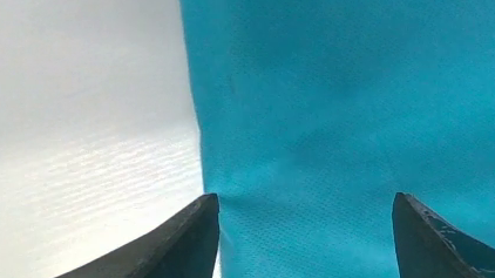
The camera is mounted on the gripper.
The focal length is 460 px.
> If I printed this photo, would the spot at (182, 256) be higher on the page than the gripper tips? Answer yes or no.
No
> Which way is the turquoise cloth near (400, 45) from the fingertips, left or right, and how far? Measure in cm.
Right by 4.3cm
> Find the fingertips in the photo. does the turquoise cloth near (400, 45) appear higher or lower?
Higher
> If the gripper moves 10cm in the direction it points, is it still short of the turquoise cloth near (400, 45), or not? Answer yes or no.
No
